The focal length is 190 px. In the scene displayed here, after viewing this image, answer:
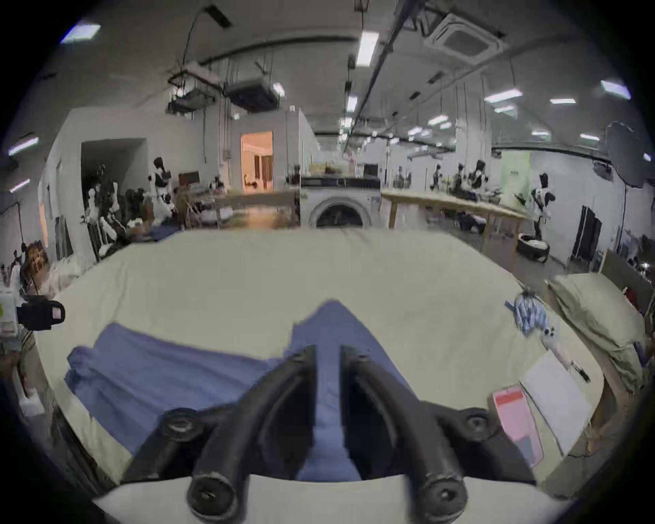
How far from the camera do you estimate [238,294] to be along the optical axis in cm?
44.4

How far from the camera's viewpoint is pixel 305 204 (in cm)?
134.8

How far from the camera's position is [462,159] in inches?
182.09

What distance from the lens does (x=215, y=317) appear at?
36.2 cm

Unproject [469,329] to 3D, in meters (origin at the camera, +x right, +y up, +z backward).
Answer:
(0.306, -0.145, -0.328)

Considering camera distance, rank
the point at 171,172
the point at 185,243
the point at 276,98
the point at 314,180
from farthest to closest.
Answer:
the point at 276,98, the point at 171,172, the point at 314,180, the point at 185,243

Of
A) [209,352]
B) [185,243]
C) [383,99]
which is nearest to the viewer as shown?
[209,352]

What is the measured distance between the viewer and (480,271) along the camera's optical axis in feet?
1.846

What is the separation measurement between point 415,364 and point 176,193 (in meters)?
5.568

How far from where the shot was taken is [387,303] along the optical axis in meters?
0.425

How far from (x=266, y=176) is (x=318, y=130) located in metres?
3.172

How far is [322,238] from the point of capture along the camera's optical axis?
0.845 metres

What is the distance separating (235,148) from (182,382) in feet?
22.985

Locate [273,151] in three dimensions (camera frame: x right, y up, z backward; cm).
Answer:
(-170.3, 352.1, -538.0)

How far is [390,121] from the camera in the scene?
21.568ft

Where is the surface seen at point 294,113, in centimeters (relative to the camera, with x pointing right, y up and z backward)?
(-104.5, 469.9, -489.7)

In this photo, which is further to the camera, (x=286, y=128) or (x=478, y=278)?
(x=286, y=128)

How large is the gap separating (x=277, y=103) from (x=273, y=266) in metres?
6.604

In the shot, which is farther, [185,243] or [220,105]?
[220,105]

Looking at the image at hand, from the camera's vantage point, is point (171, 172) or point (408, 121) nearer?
point (171, 172)

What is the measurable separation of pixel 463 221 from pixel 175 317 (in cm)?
436.5

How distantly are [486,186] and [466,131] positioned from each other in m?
3.035

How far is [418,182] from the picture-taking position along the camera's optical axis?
6.875m
